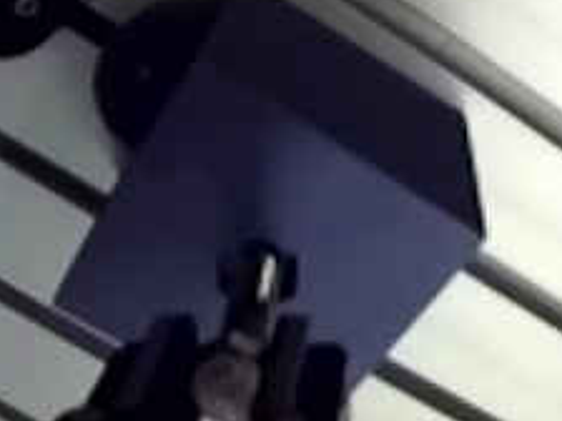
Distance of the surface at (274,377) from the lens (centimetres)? Its depth is about 15.2 centimetres.
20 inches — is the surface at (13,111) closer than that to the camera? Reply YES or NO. YES
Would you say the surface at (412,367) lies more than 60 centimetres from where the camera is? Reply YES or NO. NO
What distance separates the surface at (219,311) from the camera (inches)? The surface at (219,311) sits about 8.8 inches away.
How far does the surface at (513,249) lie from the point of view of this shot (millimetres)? That's 287 millimetres.
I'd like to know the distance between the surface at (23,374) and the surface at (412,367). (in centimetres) About 13.7 centimetres, straight-line.
